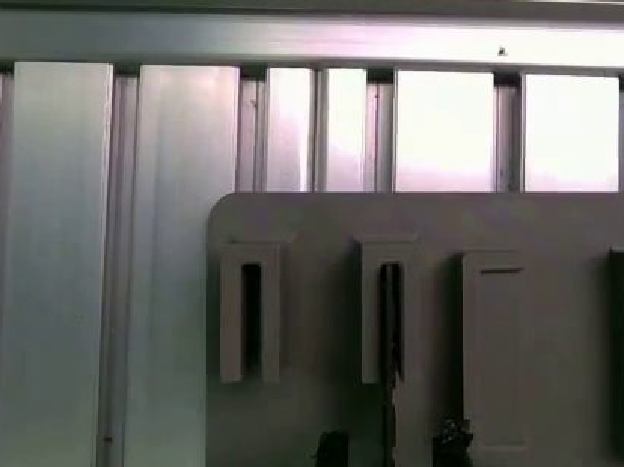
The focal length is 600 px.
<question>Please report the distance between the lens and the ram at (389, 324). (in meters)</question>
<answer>About 0.157 metres from the camera.</answer>
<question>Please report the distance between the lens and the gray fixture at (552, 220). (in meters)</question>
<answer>About 0.174 metres from the camera.</answer>
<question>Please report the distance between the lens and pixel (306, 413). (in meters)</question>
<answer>About 0.179 metres from the camera.</answer>
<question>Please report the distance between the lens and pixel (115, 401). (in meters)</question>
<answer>About 0.187 metres from the camera.</answer>
